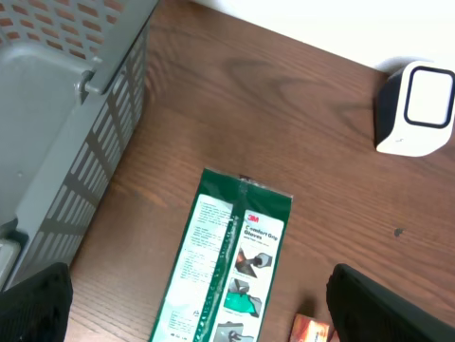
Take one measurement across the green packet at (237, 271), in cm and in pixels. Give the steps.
Real span ≈ 13.5 cm
Edge pixels: (177, 254), (272, 282)
Span in the image = √((272 - 177)² + (282 - 254)²) = 99 px
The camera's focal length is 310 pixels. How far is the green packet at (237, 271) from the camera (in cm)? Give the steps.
Distance from the camera = focal length × real span / span in the image = 310 × 13.5 / 99 = 42.3 cm
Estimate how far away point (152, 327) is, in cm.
39.9
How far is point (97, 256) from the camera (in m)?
0.416
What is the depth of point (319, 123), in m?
0.498
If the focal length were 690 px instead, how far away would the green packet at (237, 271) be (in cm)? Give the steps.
Distance from the camera = focal length × real span / span in the image = 690 × 13.5 / 99 = 94.1 cm
